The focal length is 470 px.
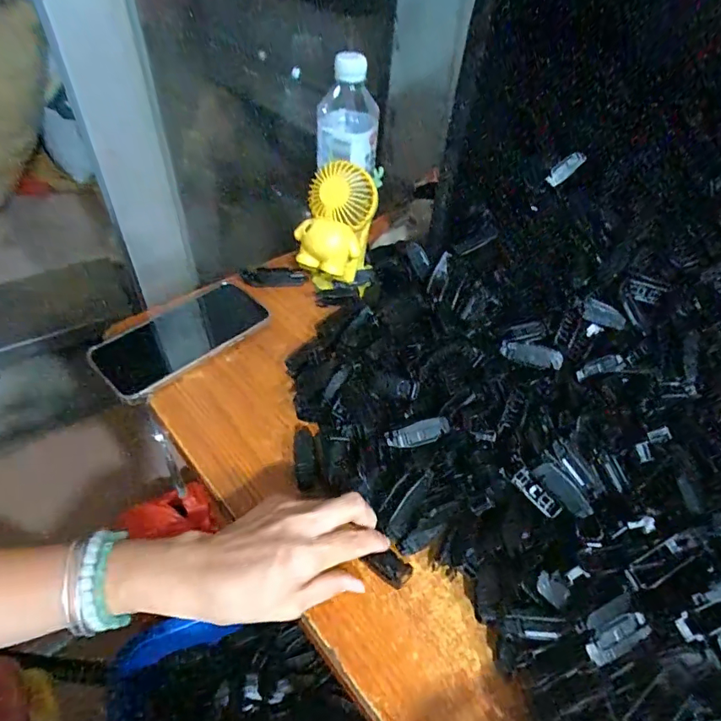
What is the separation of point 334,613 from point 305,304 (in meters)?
0.323

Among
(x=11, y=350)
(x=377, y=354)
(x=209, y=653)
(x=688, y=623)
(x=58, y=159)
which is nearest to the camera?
(x=688, y=623)

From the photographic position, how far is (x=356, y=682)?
29.7cm

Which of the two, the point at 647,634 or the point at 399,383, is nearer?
the point at 647,634

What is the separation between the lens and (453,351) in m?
0.402

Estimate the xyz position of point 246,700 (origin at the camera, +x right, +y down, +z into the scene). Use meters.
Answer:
(-0.141, 0.423, 0.590)

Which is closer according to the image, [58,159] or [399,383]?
[399,383]

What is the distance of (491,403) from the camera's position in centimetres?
37.2

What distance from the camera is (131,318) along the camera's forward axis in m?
0.495

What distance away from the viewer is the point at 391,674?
30.0 centimetres

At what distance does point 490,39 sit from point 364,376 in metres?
0.301

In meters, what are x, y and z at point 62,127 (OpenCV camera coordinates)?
(-0.901, -0.702, 1.433)

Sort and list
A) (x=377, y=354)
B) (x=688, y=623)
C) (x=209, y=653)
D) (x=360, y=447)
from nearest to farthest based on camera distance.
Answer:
(x=688, y=623)
(x=360, y=447)
(x=377, y=354)
(x=209, y=653)

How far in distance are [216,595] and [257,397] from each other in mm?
186

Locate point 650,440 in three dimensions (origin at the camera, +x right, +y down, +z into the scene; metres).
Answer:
(0.223, 0.061, 0.364)

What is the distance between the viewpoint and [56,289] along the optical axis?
1.329m

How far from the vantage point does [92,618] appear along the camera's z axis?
0.956 feet

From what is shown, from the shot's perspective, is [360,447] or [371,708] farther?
[360,447]

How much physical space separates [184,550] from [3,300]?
4.659ft

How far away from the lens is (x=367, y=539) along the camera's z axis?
1.040 ft

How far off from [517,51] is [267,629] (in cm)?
70.8

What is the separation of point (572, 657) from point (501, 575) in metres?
0.060

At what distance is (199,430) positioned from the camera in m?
0.420
